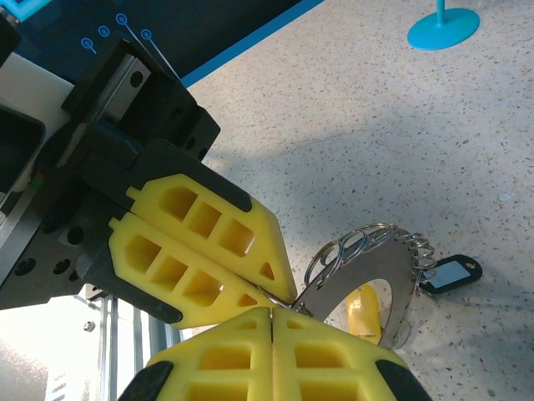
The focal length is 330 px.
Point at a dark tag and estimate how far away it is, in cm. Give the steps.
Pixel: (450, 274)
Opposite edges: (444, 258), (454, 289)
Size in the image = sqrt((454 - 444)^2 + (289 - 258)^2) = 33 px
Real size ≈ 2.3 cm
Distance from the camera = focal length * real size / size in the image = 330 * 2.3 / 33 = 23.0 cm
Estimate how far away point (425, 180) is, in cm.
28.2
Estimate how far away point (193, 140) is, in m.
0.155
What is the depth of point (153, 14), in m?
0.550
